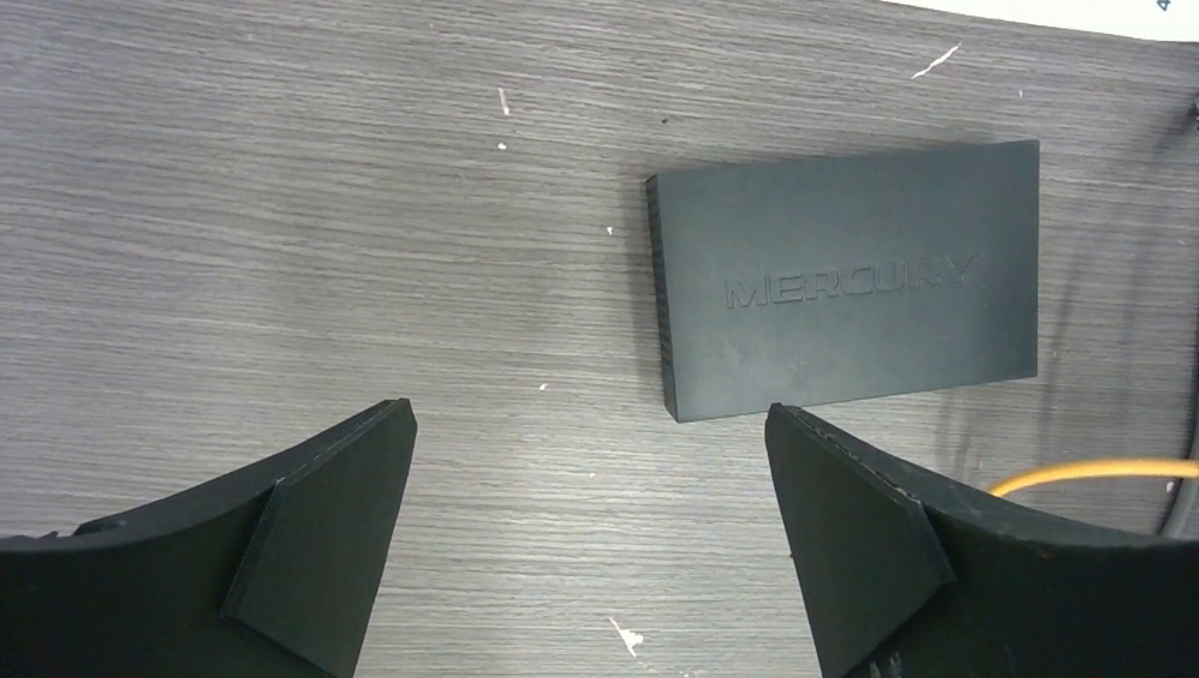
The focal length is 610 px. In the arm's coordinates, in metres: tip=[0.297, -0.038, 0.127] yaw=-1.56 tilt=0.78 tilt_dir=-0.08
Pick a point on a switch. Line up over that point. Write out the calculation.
Switch: pixel (846, 276)
Spot straight below the gripper: (566, 356)
Error right in the image ≈ 0.111 m
Error up in the image ≈ 0.035 m
Image right, in the arm's axes = (cos(yaw), sin(yaw)) = (cos(-1.56), sin(-1.56)) = (0.011, -1.000)
Image up, in the arm's axes = (-sin(yaw), cos(yaw)) = (1.000, 0.011)
Move = error right × image right + error up × image up = 0.111 × (0.011, -1.000) + 0.035 × (1.000, 0.011) = (0.036, -0.111) m
New position = tip + move = (0.297, -0.038) + (0.036, -0.111) = (0.333, -0.149) m
Length of the move = √(0.036² + (-0.111)²) = 0.117 m
Already lined up (within 0.02 m)? 0.117 ≥ 0.02, so no
